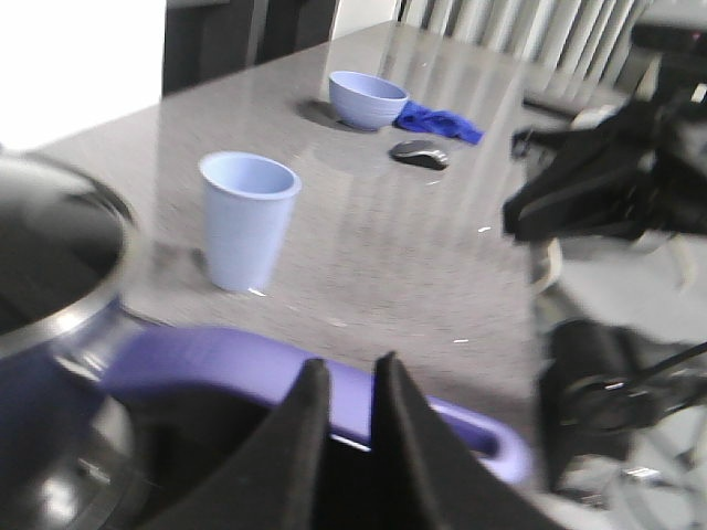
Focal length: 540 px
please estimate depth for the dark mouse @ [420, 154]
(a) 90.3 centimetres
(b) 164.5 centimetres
(a)
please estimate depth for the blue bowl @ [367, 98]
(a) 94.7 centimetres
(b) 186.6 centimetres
(a)
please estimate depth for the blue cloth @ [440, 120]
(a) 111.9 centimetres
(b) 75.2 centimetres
(a)
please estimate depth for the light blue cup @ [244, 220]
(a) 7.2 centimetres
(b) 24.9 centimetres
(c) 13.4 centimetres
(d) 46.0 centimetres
(d)
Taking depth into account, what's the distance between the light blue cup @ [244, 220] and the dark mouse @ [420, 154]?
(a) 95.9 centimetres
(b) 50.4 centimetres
(b)
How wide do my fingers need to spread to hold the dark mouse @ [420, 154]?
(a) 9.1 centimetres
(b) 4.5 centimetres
(b)
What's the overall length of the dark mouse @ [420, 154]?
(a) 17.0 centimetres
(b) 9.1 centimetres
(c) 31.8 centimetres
(b)
